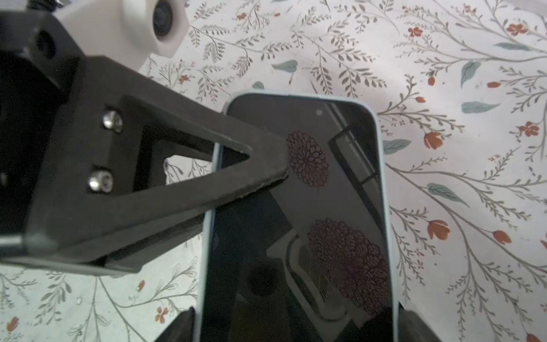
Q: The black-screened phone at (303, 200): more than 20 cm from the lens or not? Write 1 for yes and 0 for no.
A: 0
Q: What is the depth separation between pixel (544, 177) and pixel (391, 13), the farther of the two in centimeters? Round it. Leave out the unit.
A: 11
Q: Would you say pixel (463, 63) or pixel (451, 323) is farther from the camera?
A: pixel (463, 63)
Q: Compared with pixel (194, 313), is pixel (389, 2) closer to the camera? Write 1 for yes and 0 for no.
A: 0
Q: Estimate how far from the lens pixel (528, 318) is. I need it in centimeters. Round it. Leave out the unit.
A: 15
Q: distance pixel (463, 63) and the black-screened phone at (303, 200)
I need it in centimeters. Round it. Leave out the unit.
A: 25
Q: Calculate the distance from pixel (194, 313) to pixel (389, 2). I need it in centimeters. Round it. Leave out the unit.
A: 35
